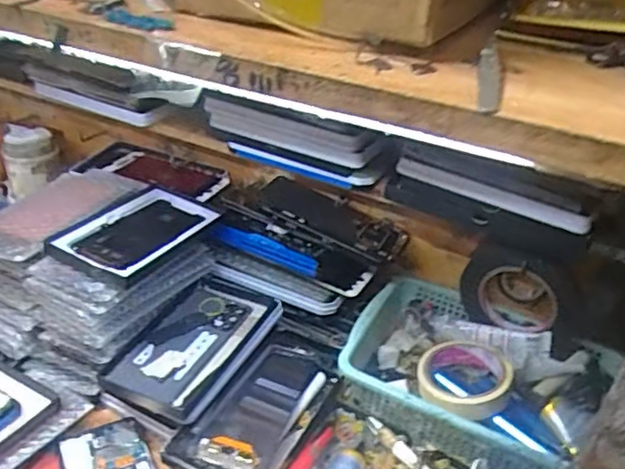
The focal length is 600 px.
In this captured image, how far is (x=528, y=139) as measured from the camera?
0.27 m

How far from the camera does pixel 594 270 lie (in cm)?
62.4

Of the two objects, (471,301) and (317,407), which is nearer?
(317,407)

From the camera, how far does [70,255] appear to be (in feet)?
1.78

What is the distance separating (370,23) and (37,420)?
44.3cm

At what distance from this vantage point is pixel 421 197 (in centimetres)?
58.5

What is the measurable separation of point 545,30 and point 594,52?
1.48 inches

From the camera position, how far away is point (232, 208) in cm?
69.0

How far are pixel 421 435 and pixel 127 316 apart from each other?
0.31m

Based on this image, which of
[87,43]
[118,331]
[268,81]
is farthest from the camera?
[118,331]

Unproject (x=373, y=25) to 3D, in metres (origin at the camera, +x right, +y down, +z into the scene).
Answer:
(0.034, -0.117, 0.337)

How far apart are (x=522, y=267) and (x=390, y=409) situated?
0.660 feet

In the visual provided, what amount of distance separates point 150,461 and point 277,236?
269 mm

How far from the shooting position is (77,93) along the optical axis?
27.53 inches

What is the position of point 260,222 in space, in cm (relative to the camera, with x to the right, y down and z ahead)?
(-5.9, -1.4, 68.2)

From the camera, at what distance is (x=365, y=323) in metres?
0.66

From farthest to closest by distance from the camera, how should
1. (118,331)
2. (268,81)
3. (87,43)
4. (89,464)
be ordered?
1. (118,331)
2. (89,464)
3. (87,43)
4. (268,81)

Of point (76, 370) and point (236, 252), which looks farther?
point (236, 252)

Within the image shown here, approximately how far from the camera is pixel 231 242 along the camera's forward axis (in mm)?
697

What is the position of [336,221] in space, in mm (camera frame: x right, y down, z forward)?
(28, -15, 689)

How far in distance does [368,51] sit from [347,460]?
36.8 cm

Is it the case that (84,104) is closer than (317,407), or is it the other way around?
(317,407)

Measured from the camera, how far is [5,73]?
0.73 metres
